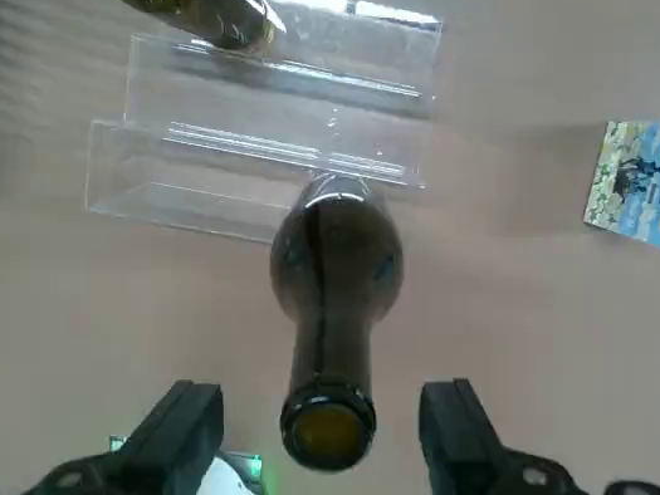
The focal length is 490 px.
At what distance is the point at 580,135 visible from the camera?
0.54m

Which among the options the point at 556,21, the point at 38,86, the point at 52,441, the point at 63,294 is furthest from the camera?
the point at 52,441

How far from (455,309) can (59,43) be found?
1.790 ft

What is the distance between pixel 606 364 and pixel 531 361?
0.330 ft

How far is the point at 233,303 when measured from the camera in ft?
1.99

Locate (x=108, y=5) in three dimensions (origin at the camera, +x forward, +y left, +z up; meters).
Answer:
(0.527, 0.237, 0.261)

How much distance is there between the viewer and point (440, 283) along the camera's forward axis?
59.2cm

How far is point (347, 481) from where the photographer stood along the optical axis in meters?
0.67

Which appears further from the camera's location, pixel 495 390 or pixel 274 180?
pixel 495 390

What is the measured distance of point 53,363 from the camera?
0.63 metres

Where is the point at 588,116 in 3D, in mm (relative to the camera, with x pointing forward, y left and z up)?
(539, -298, 151)

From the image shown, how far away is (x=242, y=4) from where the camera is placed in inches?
15.69

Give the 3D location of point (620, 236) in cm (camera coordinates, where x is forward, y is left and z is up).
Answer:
(57.1, -35.4, 1.3)

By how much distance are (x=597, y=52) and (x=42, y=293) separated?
711mm

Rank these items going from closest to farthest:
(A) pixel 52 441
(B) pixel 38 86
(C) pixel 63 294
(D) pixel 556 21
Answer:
(D) pixel 556 21 → (B) pixel 38 86 → (C) pixel 63 294 → (A) pixel 52 441

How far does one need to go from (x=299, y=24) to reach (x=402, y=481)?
0.60 m

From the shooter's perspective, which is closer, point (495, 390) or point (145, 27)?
point (145, 27)

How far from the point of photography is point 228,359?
0.62 m

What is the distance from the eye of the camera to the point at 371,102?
21.37 inches

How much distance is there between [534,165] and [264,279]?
1.145 feet

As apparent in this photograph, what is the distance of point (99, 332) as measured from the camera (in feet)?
2.03

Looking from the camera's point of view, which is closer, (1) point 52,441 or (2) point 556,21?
(2) point 556,21
